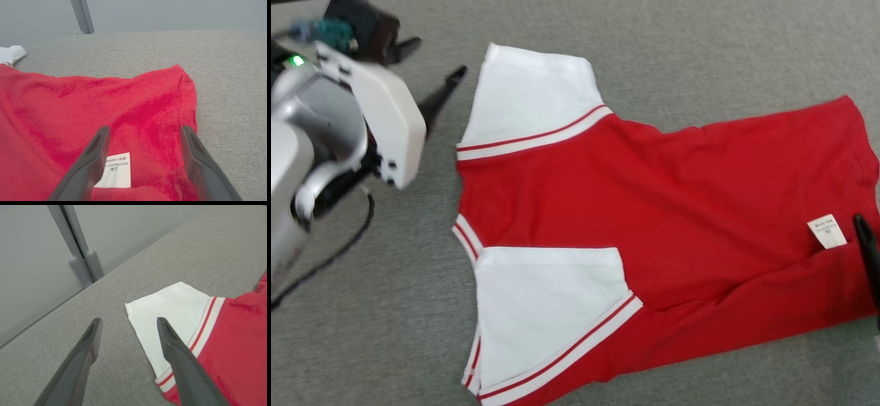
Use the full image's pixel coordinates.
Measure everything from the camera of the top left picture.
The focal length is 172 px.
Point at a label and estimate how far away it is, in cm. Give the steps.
Location: (116, 175)
Edges: (111, 155), (112, 187)
Size in pixels = sqrt((112 - 111)**2 + (187 - 155)**2) = 32 px
Real size ~ 2.5 cm
Distance = focal length * real size / size in pixels = 172 * 2.5 / 32 = 13.4 cm
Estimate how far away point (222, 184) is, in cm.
6.6
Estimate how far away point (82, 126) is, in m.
0.169
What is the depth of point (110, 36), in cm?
33.7
